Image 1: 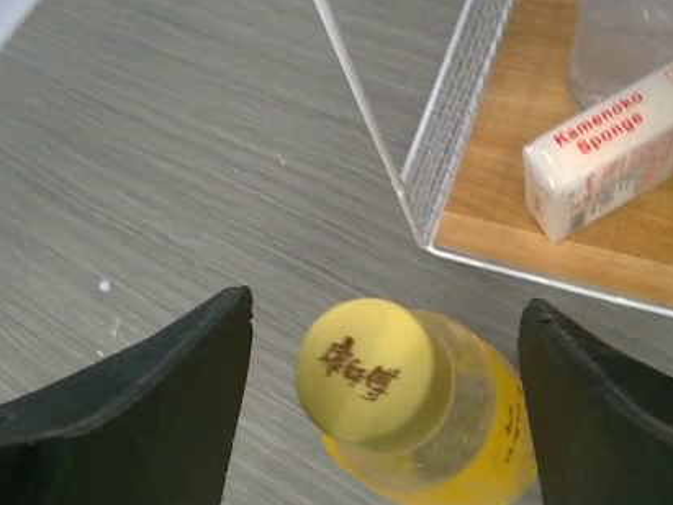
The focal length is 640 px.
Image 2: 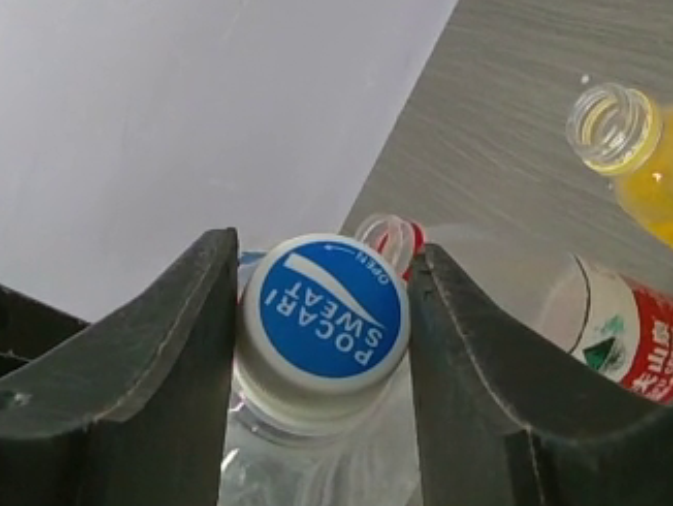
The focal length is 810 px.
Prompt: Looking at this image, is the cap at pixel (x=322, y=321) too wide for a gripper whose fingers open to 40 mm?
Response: Nope

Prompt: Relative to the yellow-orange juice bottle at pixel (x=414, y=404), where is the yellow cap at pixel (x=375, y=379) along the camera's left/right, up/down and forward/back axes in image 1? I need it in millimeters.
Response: Left 8 mm, up 4 mm and forward 2 mm

